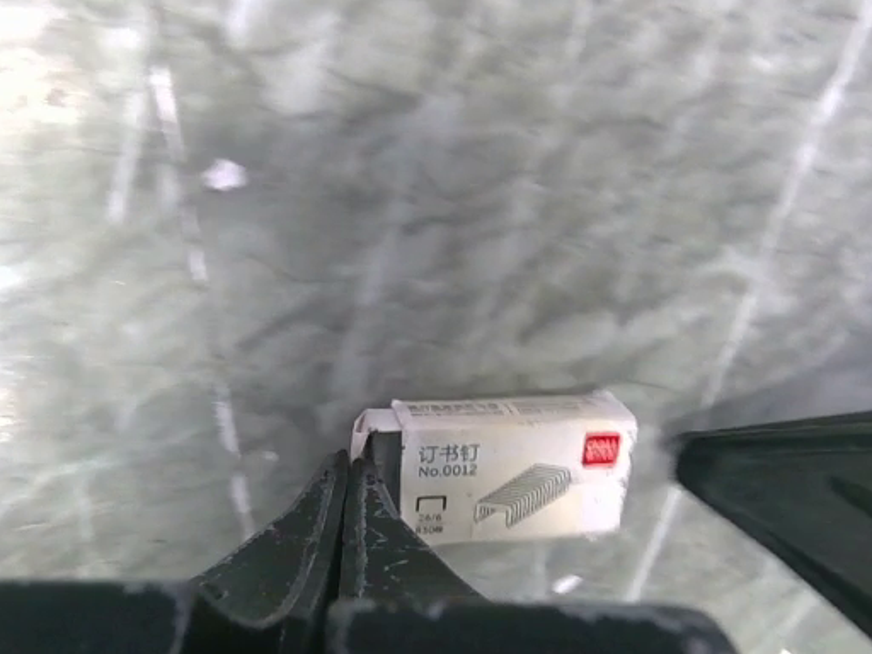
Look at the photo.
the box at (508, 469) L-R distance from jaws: right by 0.03 m
